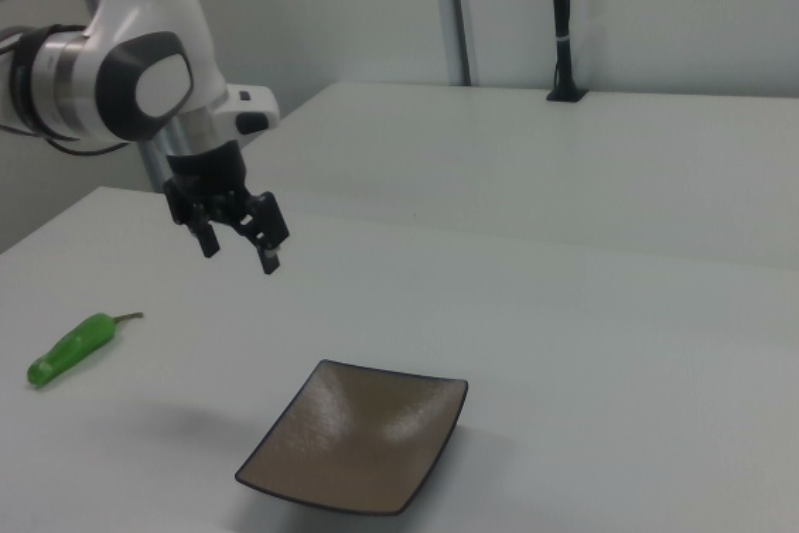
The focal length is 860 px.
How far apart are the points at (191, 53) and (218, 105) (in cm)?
6.3
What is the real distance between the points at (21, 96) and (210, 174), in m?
0.194
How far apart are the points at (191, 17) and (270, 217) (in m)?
0.222
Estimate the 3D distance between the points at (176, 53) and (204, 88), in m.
0.069
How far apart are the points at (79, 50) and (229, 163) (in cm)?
20.1
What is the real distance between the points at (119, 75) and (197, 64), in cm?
10.7
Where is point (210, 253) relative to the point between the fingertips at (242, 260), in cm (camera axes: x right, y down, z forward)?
-4.2, -0.9, 1.3
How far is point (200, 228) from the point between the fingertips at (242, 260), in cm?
6.1
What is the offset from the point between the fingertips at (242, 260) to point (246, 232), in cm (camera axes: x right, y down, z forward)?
2.1, -3.0, -6.7
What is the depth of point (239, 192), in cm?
92.7
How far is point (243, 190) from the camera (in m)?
0.932
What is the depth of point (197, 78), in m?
0.835
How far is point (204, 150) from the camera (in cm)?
88.7
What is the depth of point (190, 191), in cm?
91.0
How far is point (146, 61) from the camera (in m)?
0.750
